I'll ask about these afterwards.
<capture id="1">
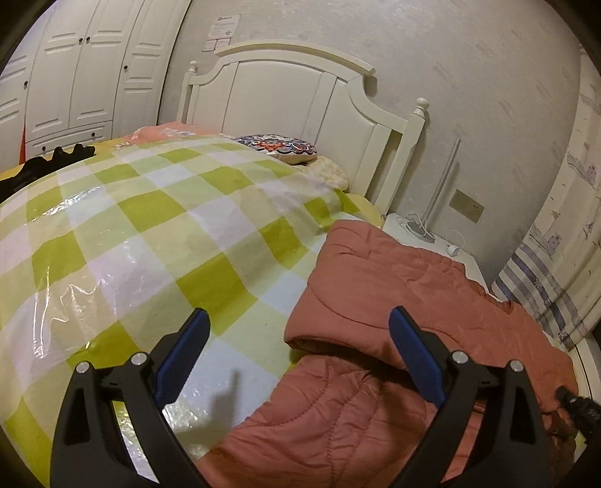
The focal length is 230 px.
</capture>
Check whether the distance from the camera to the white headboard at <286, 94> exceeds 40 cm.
Yes.
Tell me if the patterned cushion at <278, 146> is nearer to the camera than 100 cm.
Yes.
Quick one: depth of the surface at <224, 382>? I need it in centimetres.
12.9 cm.
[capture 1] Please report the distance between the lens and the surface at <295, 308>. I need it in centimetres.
16.0 cm.
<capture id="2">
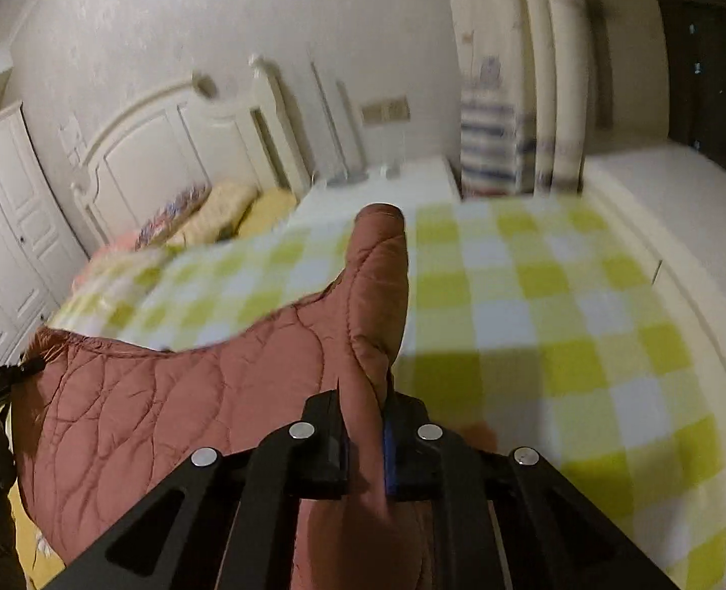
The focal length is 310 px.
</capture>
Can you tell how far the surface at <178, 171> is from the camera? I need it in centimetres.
116.7 cm.
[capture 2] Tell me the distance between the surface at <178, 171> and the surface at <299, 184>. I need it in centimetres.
60.9 cm.
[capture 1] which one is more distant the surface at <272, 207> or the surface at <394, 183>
The surface at <394, 183>.
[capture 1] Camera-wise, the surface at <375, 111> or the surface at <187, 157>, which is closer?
The surface at <187, 157>.
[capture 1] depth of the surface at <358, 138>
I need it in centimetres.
96.0 cm.
